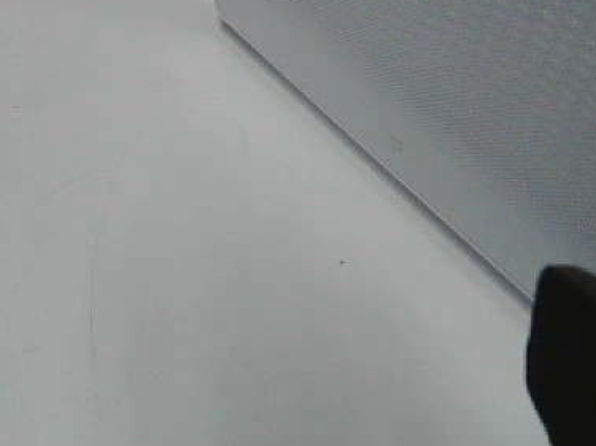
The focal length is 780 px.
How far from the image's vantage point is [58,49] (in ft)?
1.766

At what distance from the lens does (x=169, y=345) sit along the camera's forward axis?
403 millimetres

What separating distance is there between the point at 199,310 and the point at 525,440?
16.7 cm

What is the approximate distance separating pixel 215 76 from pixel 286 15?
7.3cm

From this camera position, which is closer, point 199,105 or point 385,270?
point 385,270

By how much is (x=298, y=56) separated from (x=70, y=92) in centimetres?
15.5

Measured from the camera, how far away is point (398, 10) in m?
0.391

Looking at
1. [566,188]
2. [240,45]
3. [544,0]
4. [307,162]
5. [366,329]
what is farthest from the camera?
[240,45]

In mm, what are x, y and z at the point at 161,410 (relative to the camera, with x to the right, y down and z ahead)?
(-66, 90, 382)

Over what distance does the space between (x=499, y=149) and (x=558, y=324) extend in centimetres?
27.4

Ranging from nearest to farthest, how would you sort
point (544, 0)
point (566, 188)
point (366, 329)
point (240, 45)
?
point (544, 0), point (566, 188), point (366, 329), point (240, 45)

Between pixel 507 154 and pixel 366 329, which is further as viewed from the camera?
pixel 366 329

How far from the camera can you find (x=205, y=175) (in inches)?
18.57

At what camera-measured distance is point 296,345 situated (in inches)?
15.98

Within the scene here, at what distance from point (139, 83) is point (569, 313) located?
1.448 ft

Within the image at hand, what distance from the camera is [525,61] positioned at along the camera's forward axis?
0.340 meters

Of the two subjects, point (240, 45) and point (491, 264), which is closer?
point (491, 264)

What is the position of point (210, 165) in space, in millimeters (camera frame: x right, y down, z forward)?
(-53, -35, 477)

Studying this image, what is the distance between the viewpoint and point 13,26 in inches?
21.77

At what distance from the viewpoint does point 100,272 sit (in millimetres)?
428

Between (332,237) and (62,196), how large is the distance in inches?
6.39

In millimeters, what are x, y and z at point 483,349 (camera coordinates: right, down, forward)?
(92, 63, 409)

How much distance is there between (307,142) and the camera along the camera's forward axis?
49.1 cm
